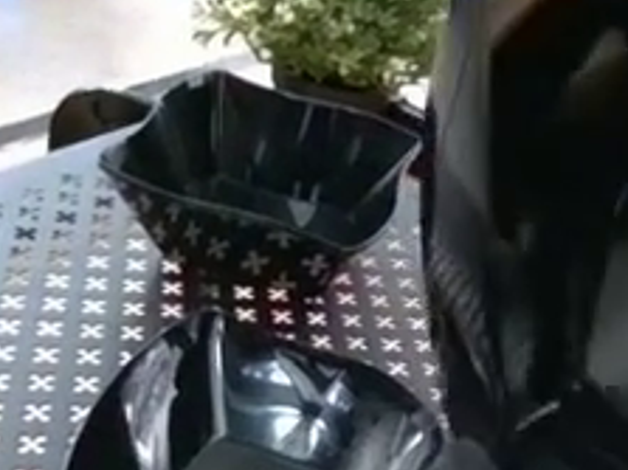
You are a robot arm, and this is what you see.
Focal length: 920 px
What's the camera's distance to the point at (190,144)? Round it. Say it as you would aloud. thirty-three centimetres
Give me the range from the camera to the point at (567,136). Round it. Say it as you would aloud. twelve centimetres
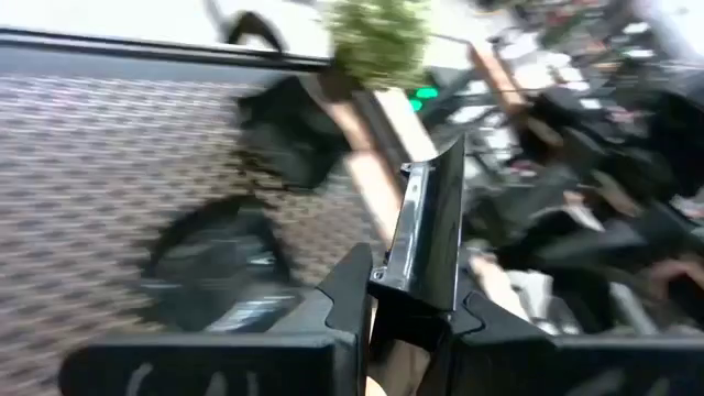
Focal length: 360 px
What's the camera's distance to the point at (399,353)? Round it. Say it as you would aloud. eight centimetres
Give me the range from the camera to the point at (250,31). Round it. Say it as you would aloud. fifty-four centimetres
